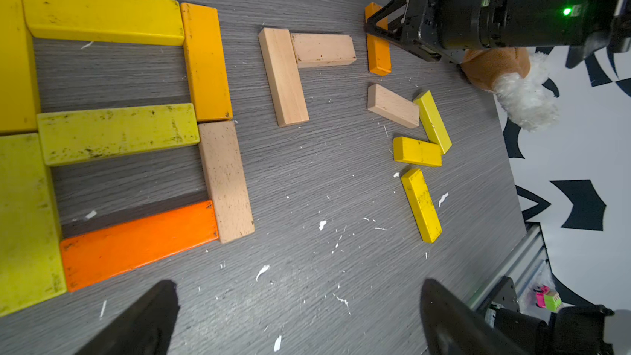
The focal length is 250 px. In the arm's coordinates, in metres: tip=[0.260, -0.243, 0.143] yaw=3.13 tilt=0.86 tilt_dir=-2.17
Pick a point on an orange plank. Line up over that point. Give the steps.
Orange plank: at (105, 253)
Spot straight below the gripper: (205, 252)
Gap right in the picture ≈ -0.064 m
Gap up in the picture ≈ 0.006 m
Picture right, in the arm's axes = (cos(yaw), sin(yaw)) = (cos(3.13), sin(3.13)) = (-1.000, 0.012)
Picture up, in the arm's axes = (-sin(yaw), cos(yaw)) = (-0.012, -1.000)
Move = gap right × picture right + gap up × picture up = -0.064 × (-1.000, 0.012) + 0.006 × (-0.012, -1.000) = (0.064, -0.007) m
Goal = tip + move = (0.260, -0.243) + (0.064, -0.007) = (0.324, -0.250) m
Length of the move = √(0.064² + (-0.007)²) = 0.064 m
Lined up already (within 0.02 m)? 0.064 ≥ 0.02, so no
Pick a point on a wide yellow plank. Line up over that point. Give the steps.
Wide yellow plank: at (12, 192)
Spot straight below the gripper: (205, 252)
Gap right in the picture ≈ -0.110 m
Gap up in the picture ≈ 0.041 m
Picture right, in the arm's axes = (cos(yaw), sin(yaw)) = (cos(3.13), sin(3.13)) = (-1.000, 0.012)
Picture up, in the arm's axes = (-sin(yaw), cos(yaw)) = (-0.012, -1.000)
Move = gap right × picture right + gap up × picture up = -0.110 × (-1.000, 0.012) + 0.041 × (-0.012, -1.000) = (0.110, -0.042) m
Goal = tip + move = (0.260, -0.243) + (0.110, -0.042) = (0.370, -0.285) m
Length of the move = √(0.110² + (-0.042)²) = 0.118 m
Lined up already (within 0.02 m)? 0.118 ≥ 0.02, so no
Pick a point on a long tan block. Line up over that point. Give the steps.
Long tan block: at (276, 44)
Spot straight below the gripper: (205, 252)
Gap right in the picture ≈ 0.051 m
Gap up in the picture ≈ 0.178 m
Picture right, in the arm's axes = (cos(yaw), sin(yaw)) = (cos(3.13), sin(3.13)) = (-1.000, 0.012)
Picture up, in the arm's axes = (-sin(yaw), cos(yaw)) = (-0.012, -1.000)
Move = gap right × picture right + gap up × picture up = 0.051 × (-1.000, 0.012) + 0.178 × (-0.012, -1.000) = (-0.053, -0.177) m
Goal = tip + move = (0.260, -0.243) + (-0.053, -0.177) = (0.207, -0.420) m
Length of the move = √((-0.053)² + (-0.177)²) = 0.185 m
Lined up already (within 0.02 m)? 0.185 ≥ 0.02, so no
